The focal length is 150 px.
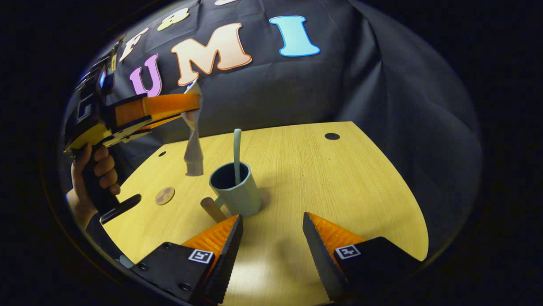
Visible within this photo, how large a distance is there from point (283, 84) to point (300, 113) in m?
0.161

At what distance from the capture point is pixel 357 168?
32.1 cm

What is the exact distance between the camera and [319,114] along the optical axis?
23.49 inches

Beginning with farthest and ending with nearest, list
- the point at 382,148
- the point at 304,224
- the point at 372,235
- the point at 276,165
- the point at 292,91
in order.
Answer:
the point at 382,148 > the point at 292,91 > the point at 276,165 > the point at 372,235 > the point at 304,224

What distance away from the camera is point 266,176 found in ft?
1.186

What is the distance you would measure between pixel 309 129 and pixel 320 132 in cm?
5.9

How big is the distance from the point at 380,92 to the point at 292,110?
485 millimetres

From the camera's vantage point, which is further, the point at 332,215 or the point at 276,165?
the point at 276,165

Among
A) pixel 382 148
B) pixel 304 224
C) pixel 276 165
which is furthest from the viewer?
pixel 382 148

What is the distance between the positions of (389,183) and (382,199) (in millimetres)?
64

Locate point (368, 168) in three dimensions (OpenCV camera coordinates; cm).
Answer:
(26.0, 4.4, 31.4)

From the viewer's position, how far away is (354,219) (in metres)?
0.203

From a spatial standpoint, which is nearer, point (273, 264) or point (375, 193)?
point (273, 264)

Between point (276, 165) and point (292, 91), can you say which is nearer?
point (276, 165)

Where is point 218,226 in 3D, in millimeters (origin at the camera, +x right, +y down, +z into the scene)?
(-51, 79, 110)

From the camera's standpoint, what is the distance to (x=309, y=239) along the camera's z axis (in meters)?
0.110

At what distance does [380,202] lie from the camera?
0.217 metres

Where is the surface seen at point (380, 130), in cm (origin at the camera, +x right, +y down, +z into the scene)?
(60.4, -14.5, 61.2)

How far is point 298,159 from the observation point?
406 millimetres

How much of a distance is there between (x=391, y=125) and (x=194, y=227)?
96.3 cm

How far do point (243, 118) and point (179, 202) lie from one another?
1.559ft

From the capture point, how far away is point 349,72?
18.50 inches

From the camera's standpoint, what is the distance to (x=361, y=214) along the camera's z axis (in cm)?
20.9
